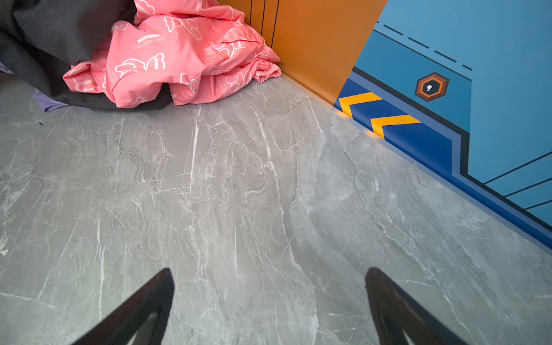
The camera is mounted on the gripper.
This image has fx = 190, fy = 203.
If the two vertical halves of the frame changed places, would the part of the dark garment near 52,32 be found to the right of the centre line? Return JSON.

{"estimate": "yes"}

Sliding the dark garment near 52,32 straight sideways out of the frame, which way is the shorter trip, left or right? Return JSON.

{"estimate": "left"}

